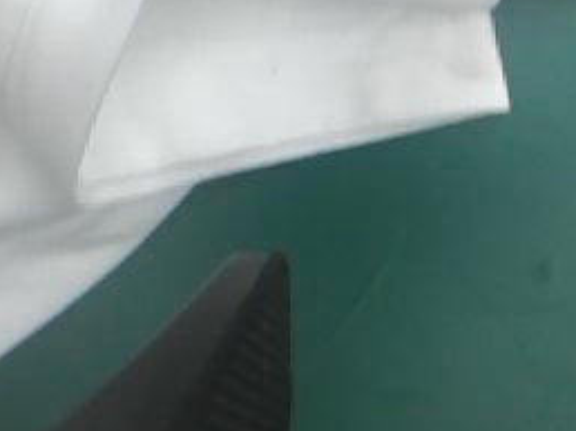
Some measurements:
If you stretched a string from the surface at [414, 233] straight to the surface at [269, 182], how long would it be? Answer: 3.2cm
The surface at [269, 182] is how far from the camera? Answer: 23.1cm
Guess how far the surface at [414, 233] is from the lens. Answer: 23.1cm
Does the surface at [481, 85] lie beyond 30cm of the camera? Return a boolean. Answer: false
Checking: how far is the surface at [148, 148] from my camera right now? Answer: 22.6cm
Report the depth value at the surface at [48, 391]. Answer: 23.8cm
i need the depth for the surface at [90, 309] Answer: 23.5cm
